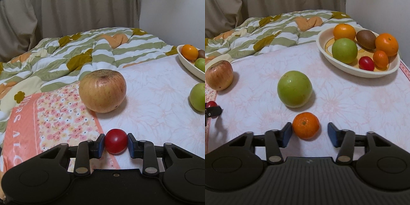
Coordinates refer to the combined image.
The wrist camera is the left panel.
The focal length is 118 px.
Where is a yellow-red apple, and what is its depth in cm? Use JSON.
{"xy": [102, 91], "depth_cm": 15.0}
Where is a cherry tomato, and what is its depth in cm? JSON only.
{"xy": [115, 142], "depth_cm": 13.6}
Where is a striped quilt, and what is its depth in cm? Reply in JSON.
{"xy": [69, 55], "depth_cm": 65.0}
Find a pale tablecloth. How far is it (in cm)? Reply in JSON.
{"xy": [156, 102], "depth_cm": 20.6}
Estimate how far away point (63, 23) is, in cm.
88.2
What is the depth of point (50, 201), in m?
0.034
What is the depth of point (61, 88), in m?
0.229
